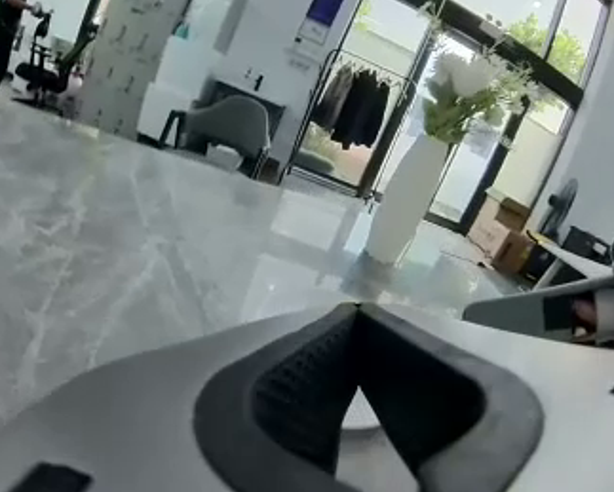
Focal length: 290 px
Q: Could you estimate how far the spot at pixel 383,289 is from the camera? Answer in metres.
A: 0.39 metres
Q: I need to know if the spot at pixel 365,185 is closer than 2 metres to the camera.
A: no
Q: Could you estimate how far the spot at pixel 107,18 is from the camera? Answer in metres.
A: 2.08 metres
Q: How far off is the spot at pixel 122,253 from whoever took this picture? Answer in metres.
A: 0.27 metres
